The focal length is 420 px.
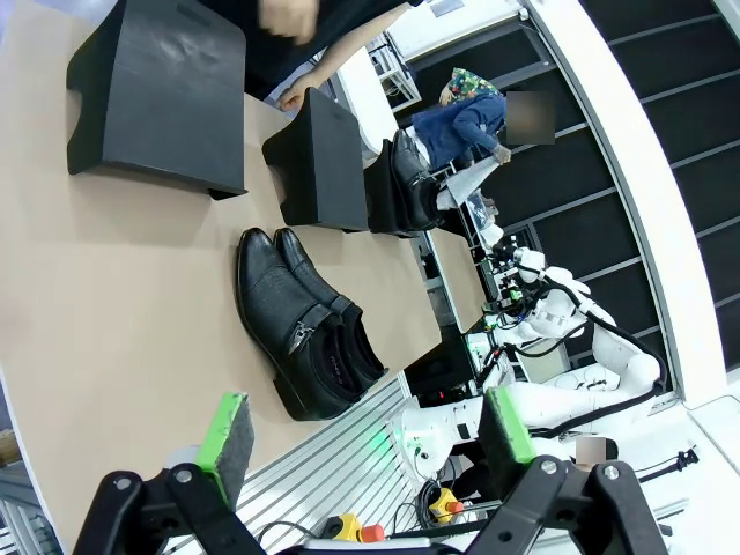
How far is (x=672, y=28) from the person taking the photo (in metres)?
3.55

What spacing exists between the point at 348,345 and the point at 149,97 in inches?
15.63

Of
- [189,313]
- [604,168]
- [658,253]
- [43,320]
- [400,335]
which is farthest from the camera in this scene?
[604,168]

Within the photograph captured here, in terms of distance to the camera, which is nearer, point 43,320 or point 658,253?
point 43,320

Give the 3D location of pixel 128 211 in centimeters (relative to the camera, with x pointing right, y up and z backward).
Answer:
(-26.0, 7.9, -39.7)

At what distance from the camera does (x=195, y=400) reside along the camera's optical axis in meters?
0.41

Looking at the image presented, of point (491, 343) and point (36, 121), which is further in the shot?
point (491, 343)

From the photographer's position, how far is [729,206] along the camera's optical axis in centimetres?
356.6

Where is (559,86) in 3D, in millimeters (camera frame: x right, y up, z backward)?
(2423, 2531, -4580)

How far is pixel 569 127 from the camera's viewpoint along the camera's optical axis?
4592 mm

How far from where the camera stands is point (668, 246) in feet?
12.93

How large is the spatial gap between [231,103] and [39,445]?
1.447ft

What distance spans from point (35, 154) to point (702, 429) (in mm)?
4920

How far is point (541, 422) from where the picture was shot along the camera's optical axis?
92.0 centimetres

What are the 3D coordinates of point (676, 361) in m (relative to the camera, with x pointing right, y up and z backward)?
(3.629, -0.914, -3.960)

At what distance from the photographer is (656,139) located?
12.778ft

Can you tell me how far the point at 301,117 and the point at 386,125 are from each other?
3.817ft

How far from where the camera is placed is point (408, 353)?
100.2cm

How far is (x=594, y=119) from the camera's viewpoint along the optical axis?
4.30 meters

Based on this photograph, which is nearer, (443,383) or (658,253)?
(443,383)

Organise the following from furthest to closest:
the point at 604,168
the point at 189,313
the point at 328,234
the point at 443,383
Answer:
the point at 604,168 > the point at 443,383 > the point at 328,234 > the point at 189,313

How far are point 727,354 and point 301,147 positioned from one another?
215.10 inches

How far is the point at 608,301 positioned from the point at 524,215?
4.945ft
